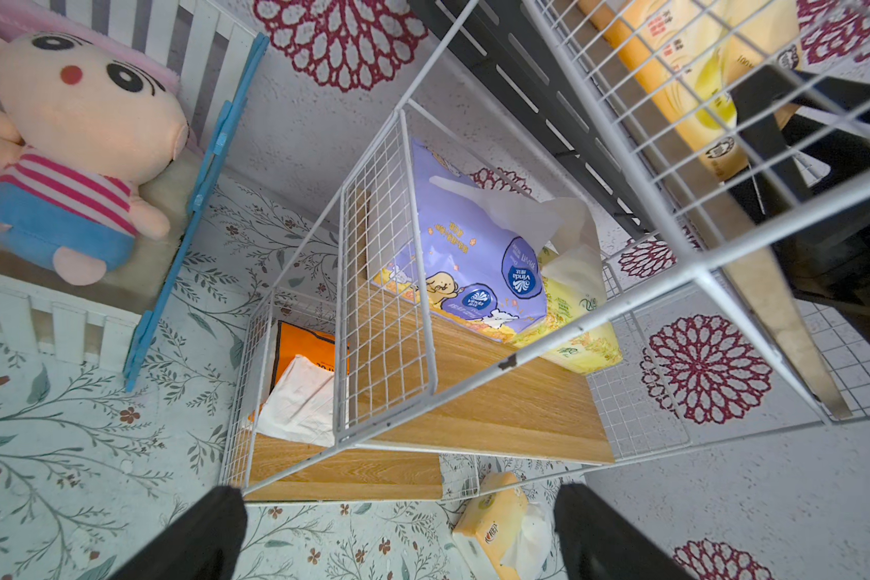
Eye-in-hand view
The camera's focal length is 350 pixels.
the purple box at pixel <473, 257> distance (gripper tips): 16.5 centimeters.
